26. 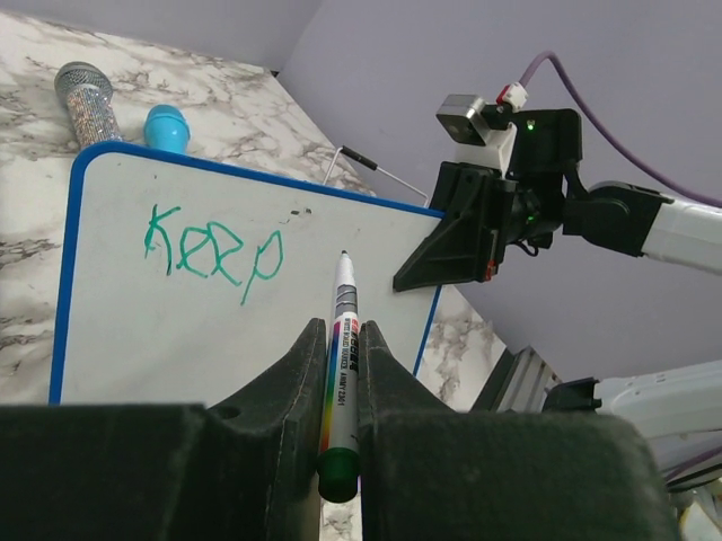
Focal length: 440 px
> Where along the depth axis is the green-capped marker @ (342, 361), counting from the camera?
12.3 cm
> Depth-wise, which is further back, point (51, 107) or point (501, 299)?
point (501, 299)
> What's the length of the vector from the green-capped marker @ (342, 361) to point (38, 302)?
31.4 cm
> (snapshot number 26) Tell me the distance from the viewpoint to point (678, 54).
59.0 cm
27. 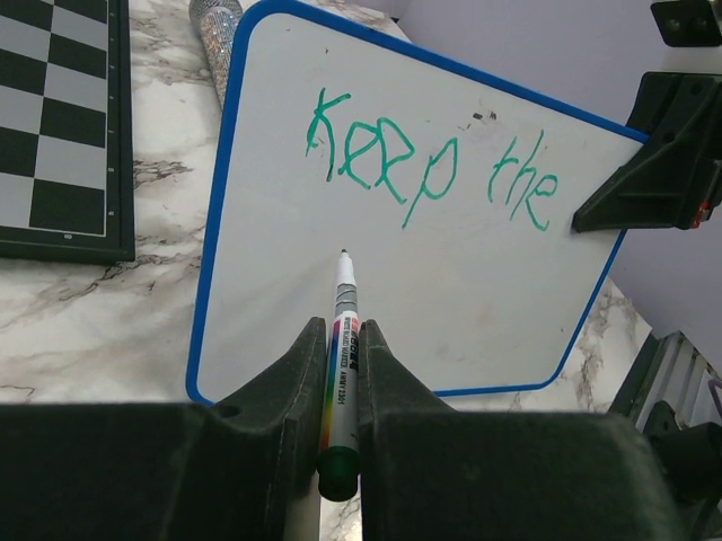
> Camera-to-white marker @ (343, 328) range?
14.4 cm
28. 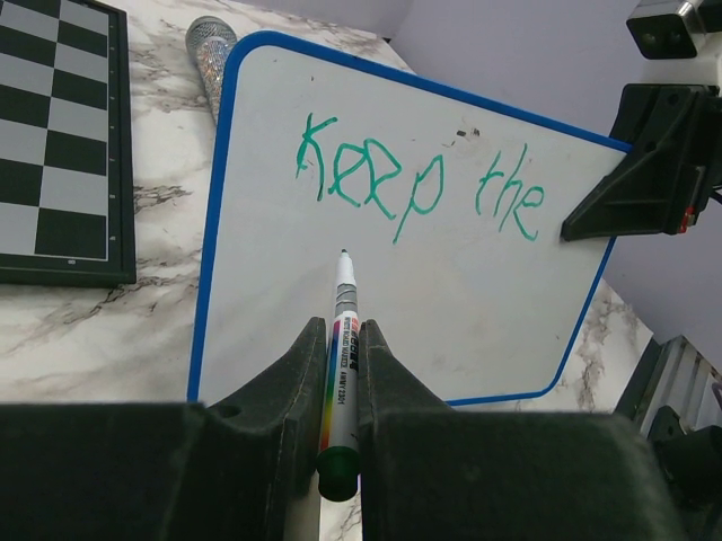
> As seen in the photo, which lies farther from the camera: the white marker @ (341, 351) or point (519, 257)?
point (519, 257)
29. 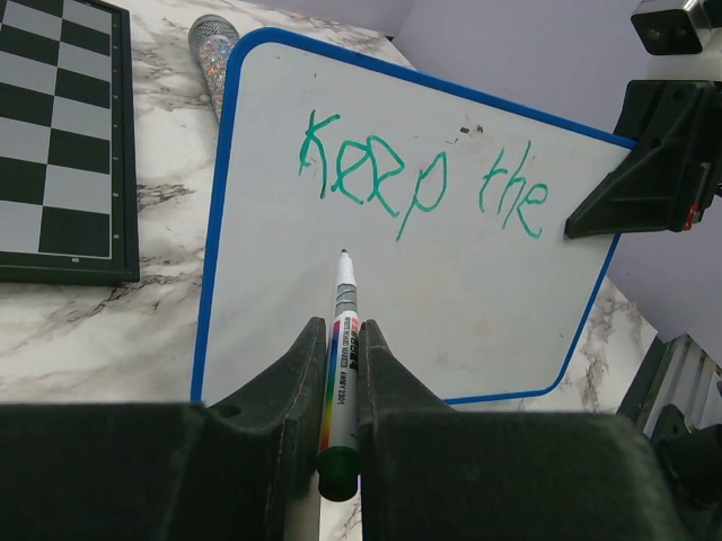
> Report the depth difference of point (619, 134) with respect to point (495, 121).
6.5 cm
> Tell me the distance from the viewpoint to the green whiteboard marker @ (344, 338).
13.5 cm
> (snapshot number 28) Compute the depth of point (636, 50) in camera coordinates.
61.8 cm
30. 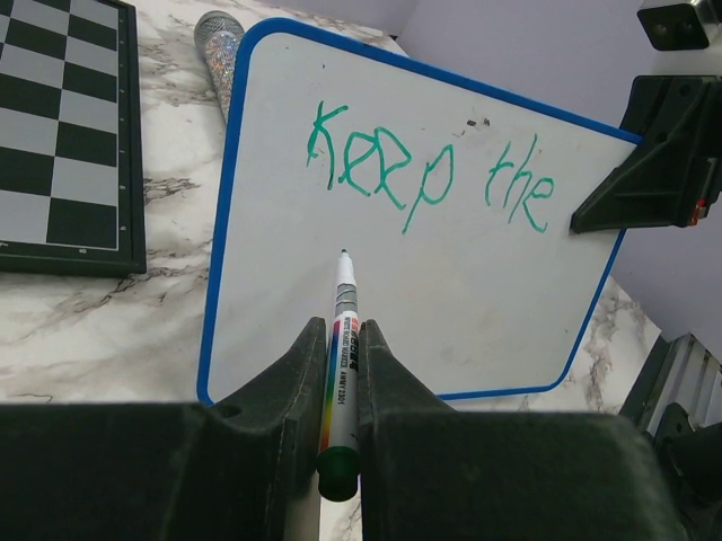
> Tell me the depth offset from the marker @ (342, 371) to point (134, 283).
16.1 cm
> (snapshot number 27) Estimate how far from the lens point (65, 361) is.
22.4 cm
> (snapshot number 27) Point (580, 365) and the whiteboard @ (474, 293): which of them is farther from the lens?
point (580, 365)
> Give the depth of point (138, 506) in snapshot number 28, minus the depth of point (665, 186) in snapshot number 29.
-27.4 cm
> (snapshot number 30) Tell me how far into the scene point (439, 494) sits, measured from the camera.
3.1 cm
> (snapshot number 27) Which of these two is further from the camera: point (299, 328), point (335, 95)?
point (299, 328)
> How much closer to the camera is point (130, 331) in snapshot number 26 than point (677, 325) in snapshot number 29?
41.1 cm
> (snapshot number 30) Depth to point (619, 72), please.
64.2 cm
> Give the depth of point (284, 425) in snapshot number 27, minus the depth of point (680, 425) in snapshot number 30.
-43.7 cm
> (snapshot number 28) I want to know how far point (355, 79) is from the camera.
21.5 cm
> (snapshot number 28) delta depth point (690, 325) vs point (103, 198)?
37.7 cm
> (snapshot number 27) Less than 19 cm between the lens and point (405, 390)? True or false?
true
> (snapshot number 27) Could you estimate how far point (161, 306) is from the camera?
26.8 cm
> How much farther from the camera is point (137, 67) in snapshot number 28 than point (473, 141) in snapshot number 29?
15.8 cm
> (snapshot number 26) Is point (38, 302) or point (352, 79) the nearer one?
point (38, 302)
